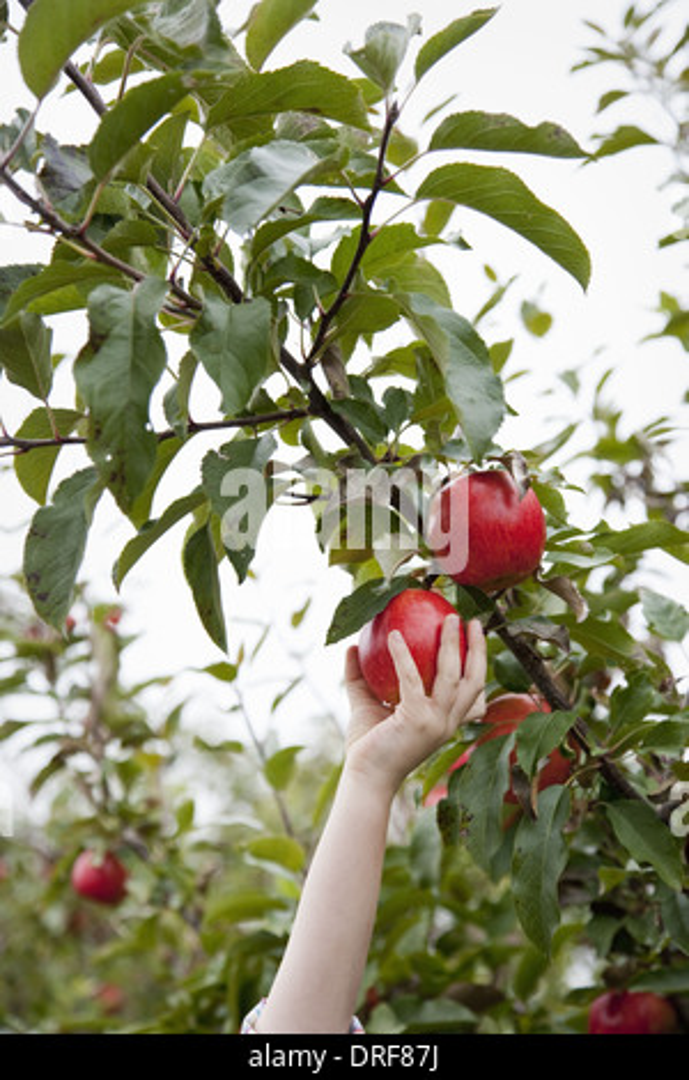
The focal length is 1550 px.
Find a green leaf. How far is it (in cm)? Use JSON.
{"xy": [122, 384], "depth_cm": 93.0}
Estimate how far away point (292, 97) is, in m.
1.033
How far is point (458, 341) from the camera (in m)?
1.041
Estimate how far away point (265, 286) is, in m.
1.060
